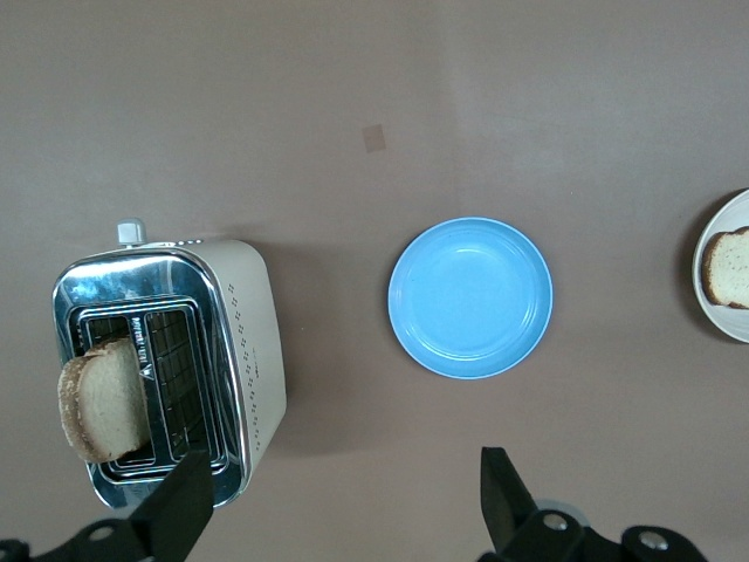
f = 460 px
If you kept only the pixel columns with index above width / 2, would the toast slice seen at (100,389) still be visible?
No.

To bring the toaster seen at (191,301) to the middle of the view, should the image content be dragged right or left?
Right.

